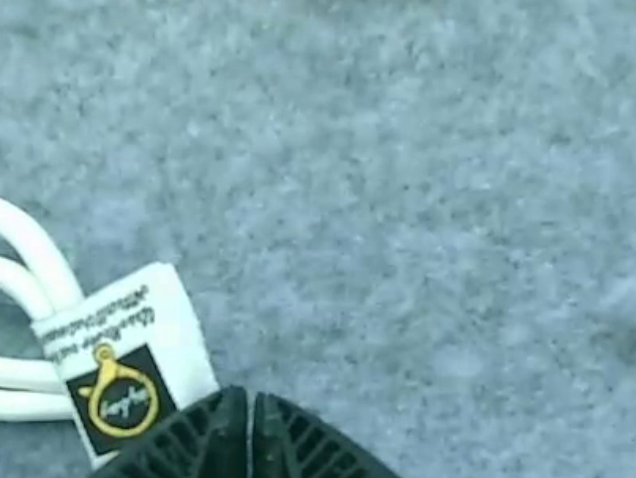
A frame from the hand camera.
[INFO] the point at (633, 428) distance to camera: 133 millimeters.
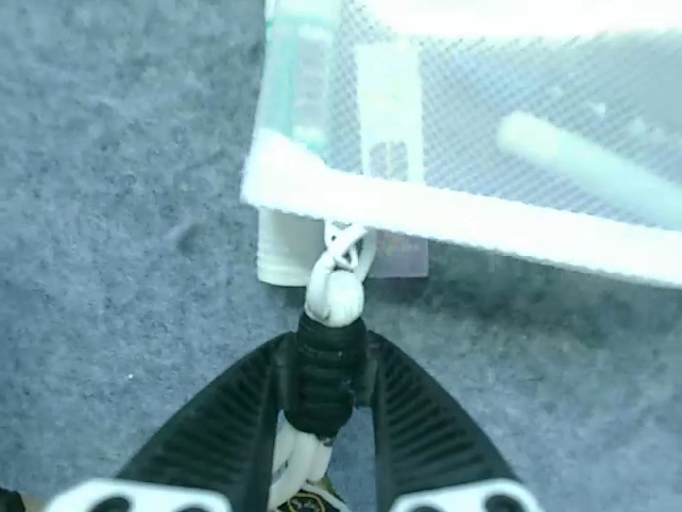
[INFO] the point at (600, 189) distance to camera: 125 millimeters.
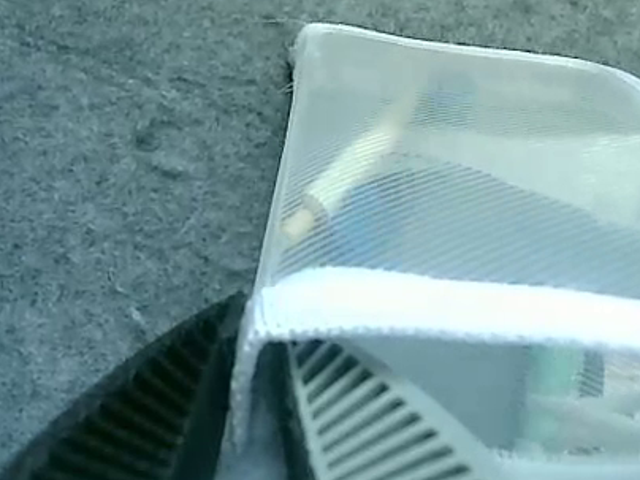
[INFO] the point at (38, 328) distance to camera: 267 millimeters.
